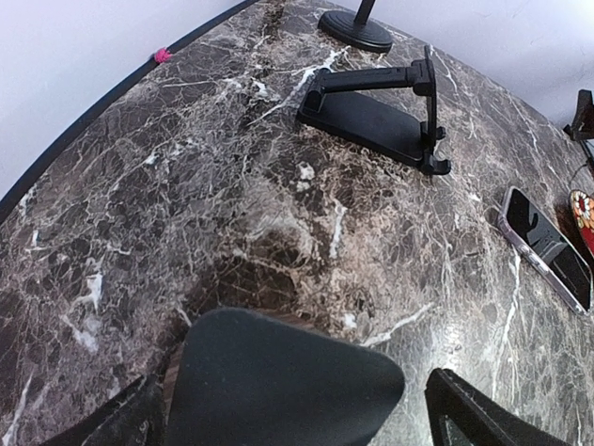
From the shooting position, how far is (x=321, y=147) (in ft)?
0.820

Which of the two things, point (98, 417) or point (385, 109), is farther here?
point (385, 109)

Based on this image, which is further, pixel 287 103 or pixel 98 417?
pixel 287 103

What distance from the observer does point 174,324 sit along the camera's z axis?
15.0 centimetres

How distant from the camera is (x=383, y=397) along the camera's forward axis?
0.268 feet

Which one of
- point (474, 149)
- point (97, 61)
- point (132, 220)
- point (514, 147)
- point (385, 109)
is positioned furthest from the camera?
point (514, 147)

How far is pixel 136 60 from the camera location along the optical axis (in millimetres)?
271

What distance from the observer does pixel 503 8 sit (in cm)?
44.2

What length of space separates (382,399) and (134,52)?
1.113 feet

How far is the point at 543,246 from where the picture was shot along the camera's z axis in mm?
246

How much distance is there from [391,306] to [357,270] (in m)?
0.031

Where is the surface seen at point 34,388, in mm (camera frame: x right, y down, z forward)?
(-130, 83, 108)

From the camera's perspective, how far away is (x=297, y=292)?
17.8 centimetres

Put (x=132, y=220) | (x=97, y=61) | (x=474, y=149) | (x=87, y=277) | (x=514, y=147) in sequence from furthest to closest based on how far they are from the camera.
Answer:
1. (x=514, y=147)
2. (x=474, y=149)
3. (x=97, y=61)
4. (x=132, y=220)
5. (x=87, y=277)

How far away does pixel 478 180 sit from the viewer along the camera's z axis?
0.947 ft

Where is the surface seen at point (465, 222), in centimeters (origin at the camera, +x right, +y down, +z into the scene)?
(14.3, 0.0, 24.8)

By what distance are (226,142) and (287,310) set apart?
12.9 cm

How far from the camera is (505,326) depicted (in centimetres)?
20.0

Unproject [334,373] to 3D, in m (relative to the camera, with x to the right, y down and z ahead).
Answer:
(0.010, 0.041, 0.081)

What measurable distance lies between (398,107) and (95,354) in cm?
34.1

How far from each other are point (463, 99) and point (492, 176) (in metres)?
0.157

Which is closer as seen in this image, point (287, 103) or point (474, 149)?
point (287, 103)

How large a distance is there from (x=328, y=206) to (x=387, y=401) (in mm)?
150
